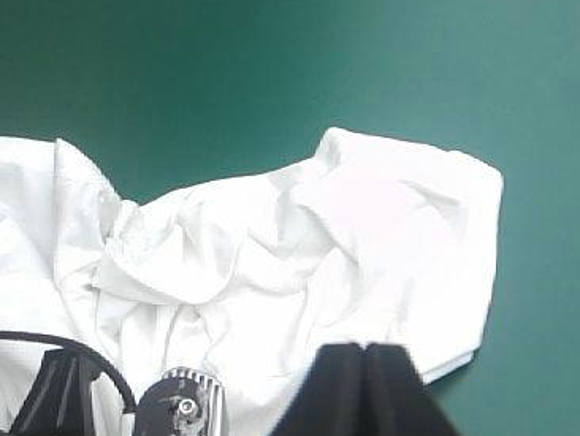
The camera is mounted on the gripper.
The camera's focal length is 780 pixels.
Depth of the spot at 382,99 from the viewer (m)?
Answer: 0.495
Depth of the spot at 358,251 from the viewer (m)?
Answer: 0.445
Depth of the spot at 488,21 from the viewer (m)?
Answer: 0.514
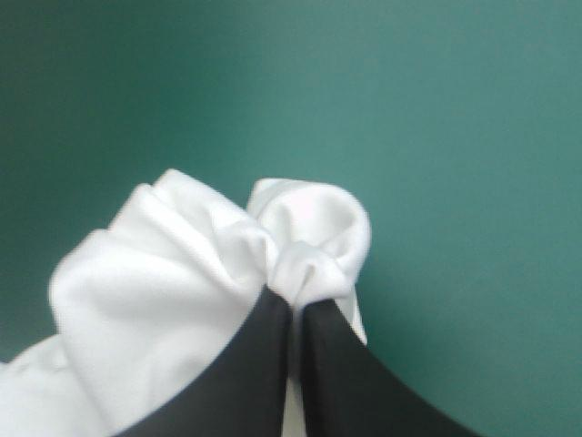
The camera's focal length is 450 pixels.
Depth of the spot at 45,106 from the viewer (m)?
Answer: 0.240
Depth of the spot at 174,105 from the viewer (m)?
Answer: 0.232
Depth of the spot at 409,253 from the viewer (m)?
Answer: 0.201
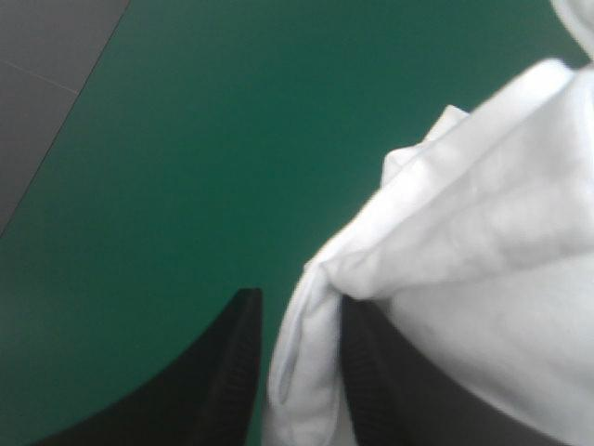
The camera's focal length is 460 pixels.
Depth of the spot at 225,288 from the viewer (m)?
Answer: 0.257
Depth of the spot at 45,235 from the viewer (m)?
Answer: 0.429
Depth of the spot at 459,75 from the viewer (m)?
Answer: 0.199
